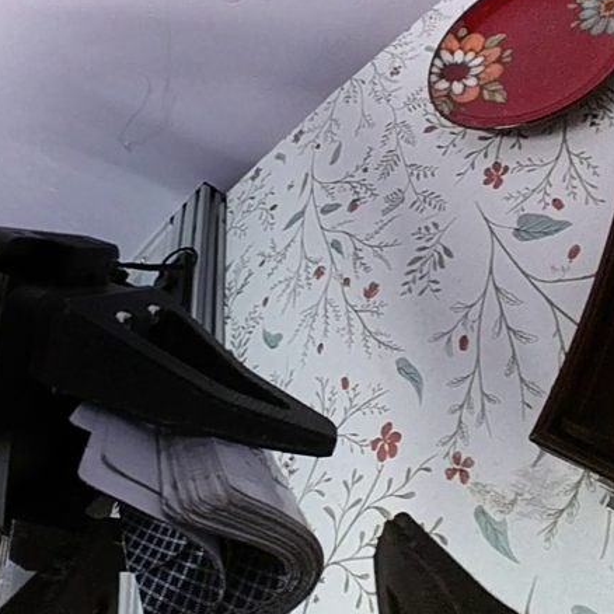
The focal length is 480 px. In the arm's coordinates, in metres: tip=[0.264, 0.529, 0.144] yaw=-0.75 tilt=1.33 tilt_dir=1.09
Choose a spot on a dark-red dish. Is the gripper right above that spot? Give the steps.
Dark-red dish: at (533, 46)
Going straight down, the gripper lands at: (247, 541)
Error right in the image ~ 0.160 m
Error up in the image ~ 0.255 m
Image right, in the arm's axes = (cos(yaw), sin(yaw)) = (cos(-0.75), sin(-0.75)) = (0.732, -0.682)
Image up, in the arm's axes = (-sin(yaw), cos(yaw)) = (0.682, 0.732)
Move = error right * image right + error up * image up = 0.160 * (0.732, -0.682) + 0.255 * (0.682, 0.732) = (0.291, 0.078) m
New position = tip + move = (0.264, 0.529) + (0.291, 0.078) = (0.555, 0.607) m
Length of the move = sqrt(0.291**2 + 0.078**2) = 0.301 m
Lined up (within 0.02 m)? 0.301 >= 0.02, so no
